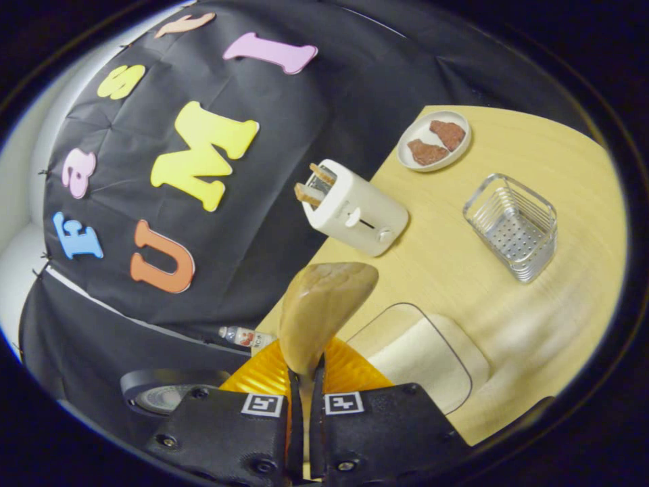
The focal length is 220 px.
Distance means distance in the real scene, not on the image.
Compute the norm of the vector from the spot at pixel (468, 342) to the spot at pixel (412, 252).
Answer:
It's about 21.5 cm.
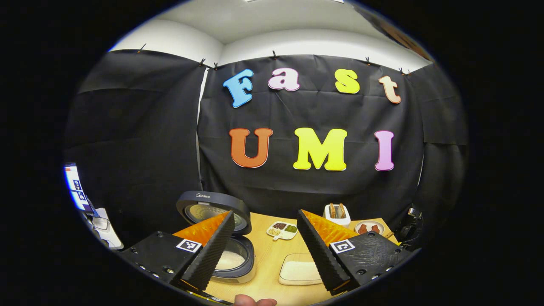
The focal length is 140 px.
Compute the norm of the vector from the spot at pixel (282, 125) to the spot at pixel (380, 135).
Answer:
It's about 64.7 cm.
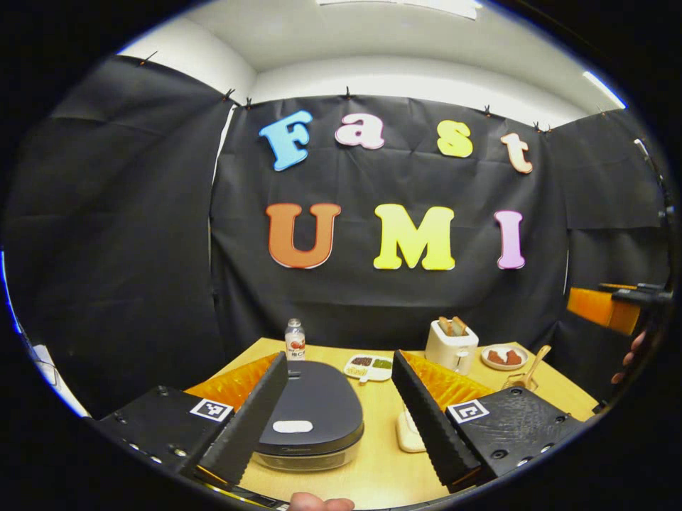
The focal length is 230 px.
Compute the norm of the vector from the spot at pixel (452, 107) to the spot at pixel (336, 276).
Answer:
It's about 111.4 cm.
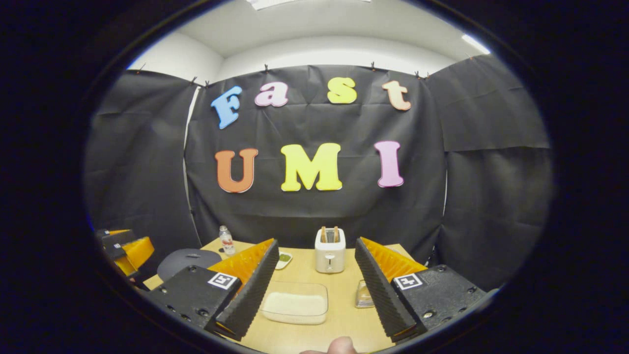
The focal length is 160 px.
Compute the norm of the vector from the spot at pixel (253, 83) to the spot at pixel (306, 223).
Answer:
It's about 114.0 cm.
